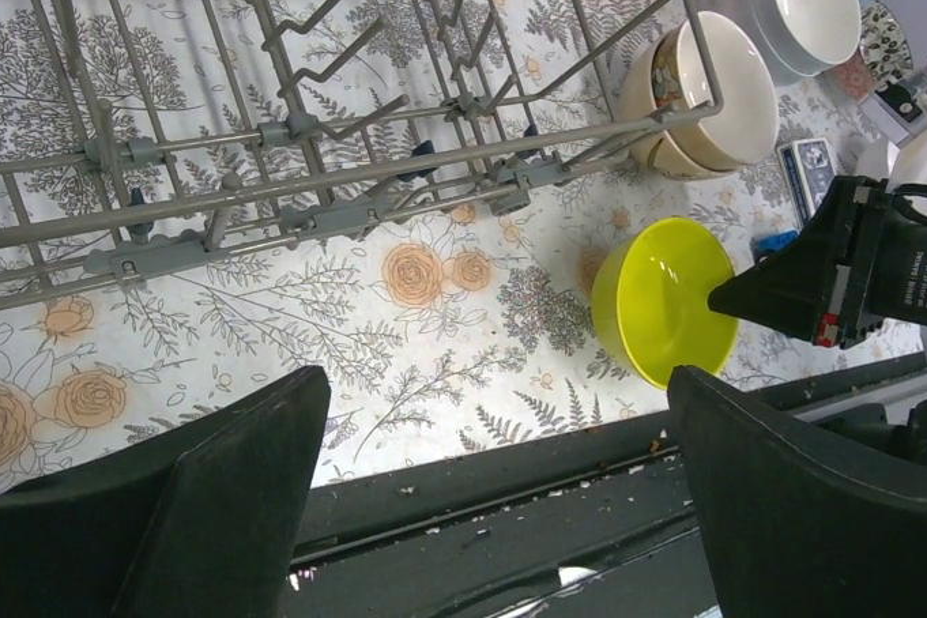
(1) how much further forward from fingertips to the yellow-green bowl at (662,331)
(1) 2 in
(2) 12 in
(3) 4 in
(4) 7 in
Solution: 4
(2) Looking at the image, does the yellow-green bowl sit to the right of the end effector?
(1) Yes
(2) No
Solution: 1
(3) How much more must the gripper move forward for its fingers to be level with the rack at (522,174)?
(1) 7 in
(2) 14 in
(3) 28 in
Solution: 1
